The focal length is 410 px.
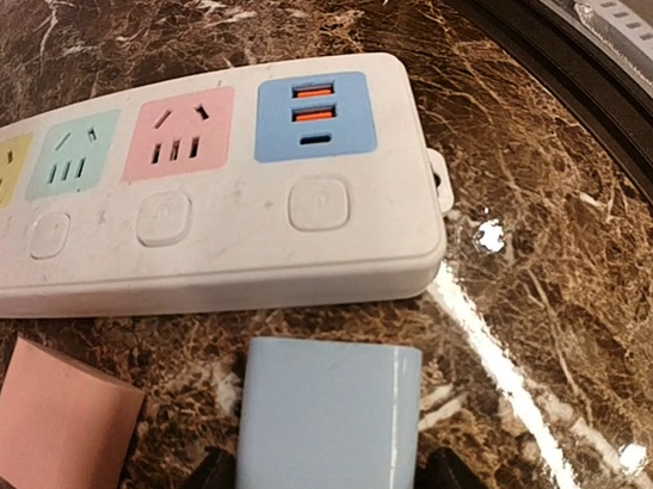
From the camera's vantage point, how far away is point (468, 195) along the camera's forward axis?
0.442 feet

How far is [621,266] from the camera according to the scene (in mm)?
118

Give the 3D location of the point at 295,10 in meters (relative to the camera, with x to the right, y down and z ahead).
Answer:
(-0.016, -0.123, 0.190)

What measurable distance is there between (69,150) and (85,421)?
8.9 cm

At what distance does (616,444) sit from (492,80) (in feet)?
0.488

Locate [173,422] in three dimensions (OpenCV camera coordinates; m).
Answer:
(-0.046, 0.053, 0.109)

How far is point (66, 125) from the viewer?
4.97 inches

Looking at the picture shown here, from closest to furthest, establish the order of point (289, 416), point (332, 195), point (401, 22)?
point (289, 416) < point (332, 195) < point (401, 22)

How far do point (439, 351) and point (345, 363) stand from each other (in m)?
0.039

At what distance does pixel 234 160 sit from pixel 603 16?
23.0 cm

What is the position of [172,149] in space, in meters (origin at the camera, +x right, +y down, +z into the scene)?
(-0.046, -0.029, 0.116)

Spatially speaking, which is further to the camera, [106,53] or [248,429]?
[106,53]

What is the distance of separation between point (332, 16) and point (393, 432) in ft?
0.616

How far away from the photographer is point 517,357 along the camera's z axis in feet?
0.361

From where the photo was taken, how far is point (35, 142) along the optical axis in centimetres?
12.5

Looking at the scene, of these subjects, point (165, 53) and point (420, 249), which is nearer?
point (420, 249)

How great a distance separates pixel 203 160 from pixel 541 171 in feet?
0.386

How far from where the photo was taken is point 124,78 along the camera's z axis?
0.590 ft

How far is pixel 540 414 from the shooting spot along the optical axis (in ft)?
0.334

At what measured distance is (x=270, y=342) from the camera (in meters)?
0.091

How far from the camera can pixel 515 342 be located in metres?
0.112

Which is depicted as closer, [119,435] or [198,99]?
[119,435]

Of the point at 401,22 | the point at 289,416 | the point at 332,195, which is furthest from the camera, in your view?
the point at 401,22
